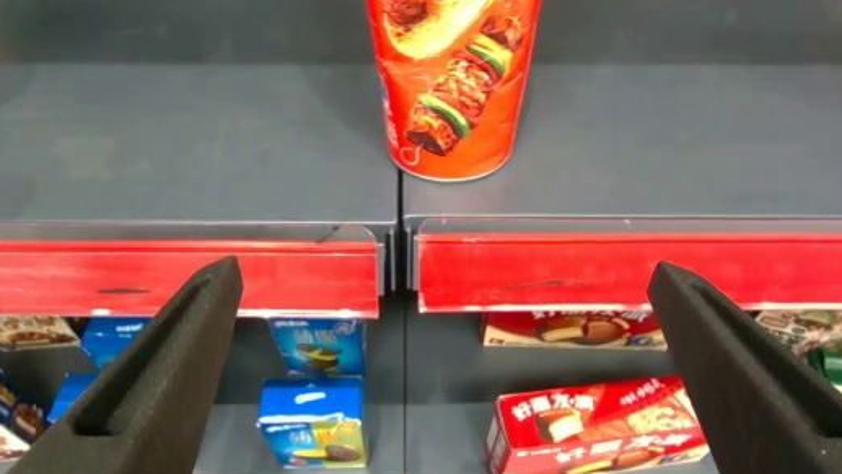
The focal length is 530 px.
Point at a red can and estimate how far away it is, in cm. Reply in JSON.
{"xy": [451, 43], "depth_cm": 20.8}
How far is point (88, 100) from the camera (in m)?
0.312
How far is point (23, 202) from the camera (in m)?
0.263
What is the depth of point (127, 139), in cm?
29.0
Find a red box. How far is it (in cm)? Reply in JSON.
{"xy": [570, 432], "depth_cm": 46.3}
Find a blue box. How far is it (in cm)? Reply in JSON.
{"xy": [310, 412], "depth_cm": 45.3}
